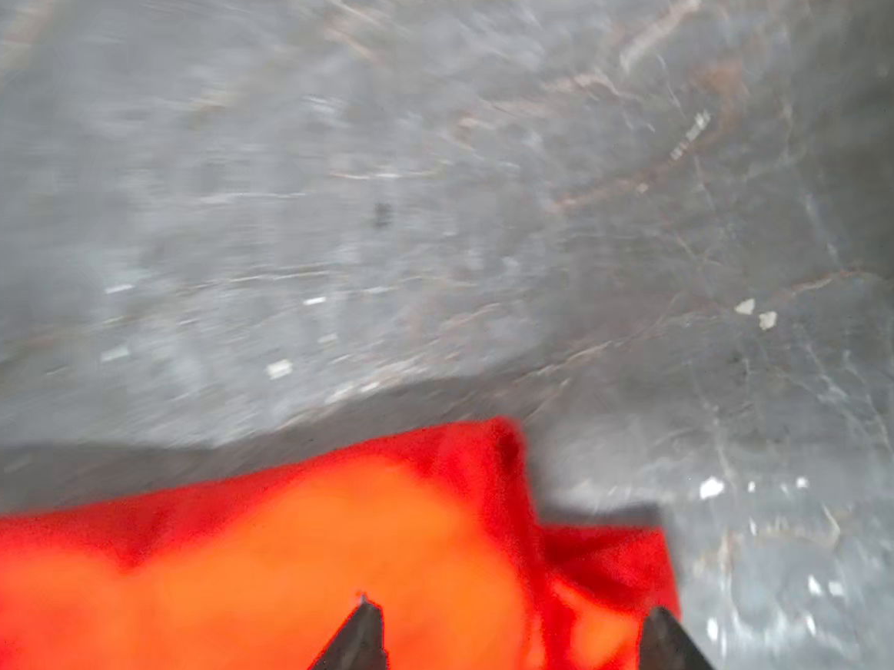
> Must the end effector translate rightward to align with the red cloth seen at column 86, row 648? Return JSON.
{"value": false}
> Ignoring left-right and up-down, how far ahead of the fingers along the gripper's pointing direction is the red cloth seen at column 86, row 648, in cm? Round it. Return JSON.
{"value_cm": 5}
